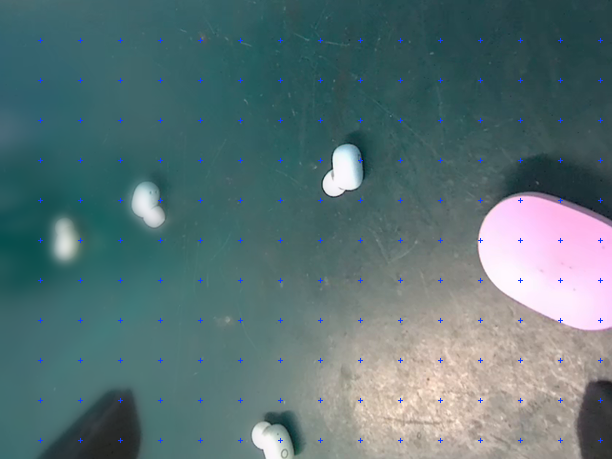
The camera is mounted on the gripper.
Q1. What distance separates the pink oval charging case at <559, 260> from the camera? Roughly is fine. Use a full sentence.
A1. The pink oval charging case at <559, 260> appears at a camera distance of 18 cm.

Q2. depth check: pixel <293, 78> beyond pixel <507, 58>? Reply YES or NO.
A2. YES.

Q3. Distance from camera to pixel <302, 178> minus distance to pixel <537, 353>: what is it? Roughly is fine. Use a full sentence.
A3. The difference in camera distance, pixel <302, 178> minus pixel <537, 353>, is 5 cm.

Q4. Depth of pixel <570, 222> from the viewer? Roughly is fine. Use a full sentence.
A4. The distance between the lens and pixel <570, 222> is 18 cm.

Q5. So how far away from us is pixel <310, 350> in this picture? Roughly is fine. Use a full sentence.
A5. Pixel <310, 350> has a depth from the camera of 28 cm.

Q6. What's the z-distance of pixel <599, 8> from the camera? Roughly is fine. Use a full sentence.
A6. The distance from the camera to pixel <599, 8> is 18 cm.

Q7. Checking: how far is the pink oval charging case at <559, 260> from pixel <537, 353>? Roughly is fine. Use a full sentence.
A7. The actual distance between the pink oval charging case at <559, 260> and pixel <537, 353> is close to 5 cm.

